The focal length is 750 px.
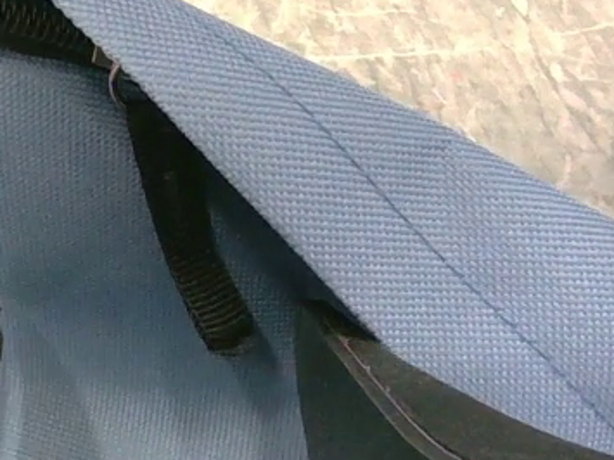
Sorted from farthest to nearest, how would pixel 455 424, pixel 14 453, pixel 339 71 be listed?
pixel 339 71 → pixel 14 453 → pixel 455 424

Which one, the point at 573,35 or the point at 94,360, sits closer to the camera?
the point at 94,360

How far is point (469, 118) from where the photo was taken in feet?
1.016

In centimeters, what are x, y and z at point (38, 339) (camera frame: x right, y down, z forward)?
(-6.1, 2.5, 16.5)

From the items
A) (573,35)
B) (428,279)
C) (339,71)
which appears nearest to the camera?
(428,279)

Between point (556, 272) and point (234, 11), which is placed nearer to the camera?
point (556, 272)

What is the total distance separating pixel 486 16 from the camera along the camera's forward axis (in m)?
0.339

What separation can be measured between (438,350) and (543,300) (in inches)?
0.73

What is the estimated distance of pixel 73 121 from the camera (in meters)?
0.150

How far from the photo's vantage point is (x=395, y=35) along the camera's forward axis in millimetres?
321

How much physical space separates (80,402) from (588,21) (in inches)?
11.27

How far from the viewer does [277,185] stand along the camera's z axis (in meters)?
0.117

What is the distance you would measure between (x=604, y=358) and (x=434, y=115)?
0.193 meters

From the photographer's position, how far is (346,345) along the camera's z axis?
119mm

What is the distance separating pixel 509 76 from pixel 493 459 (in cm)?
27.0

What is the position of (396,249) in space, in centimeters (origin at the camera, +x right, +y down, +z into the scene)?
(1.3, 0.3, 12.0)

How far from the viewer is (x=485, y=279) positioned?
12.2 cm

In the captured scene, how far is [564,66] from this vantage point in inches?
13.21

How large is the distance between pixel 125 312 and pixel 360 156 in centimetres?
7.5

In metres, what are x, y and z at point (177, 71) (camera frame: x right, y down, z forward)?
(-0.021, -0.025, 0.117)

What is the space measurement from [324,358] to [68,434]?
0.235 feet

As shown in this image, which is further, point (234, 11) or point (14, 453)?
point (234, 11)

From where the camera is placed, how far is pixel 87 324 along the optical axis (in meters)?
0.168
